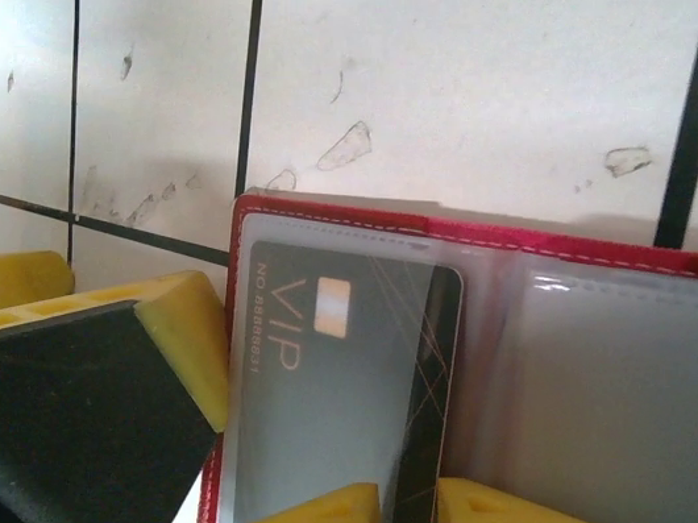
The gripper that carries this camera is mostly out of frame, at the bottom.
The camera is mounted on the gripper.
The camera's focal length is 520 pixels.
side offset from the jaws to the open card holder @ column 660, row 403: 0.04 m right
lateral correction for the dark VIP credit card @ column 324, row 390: left
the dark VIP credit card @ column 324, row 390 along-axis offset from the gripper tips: 0.02 m
